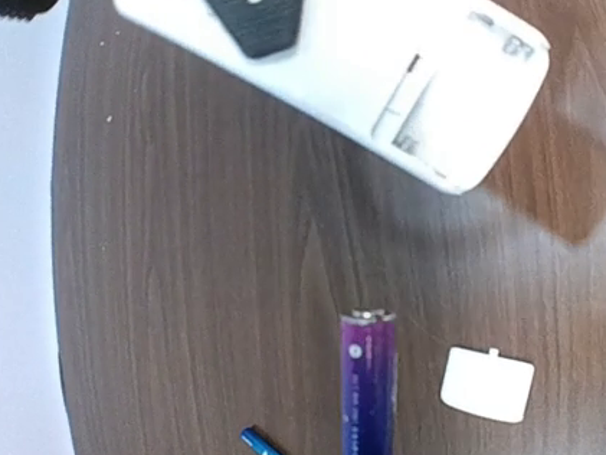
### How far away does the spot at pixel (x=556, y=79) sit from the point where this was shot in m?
It's 0.229 m away.

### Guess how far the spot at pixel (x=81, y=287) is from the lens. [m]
Roughly 0.527 m from the viewpoint.

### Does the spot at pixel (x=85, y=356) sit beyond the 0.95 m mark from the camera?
no

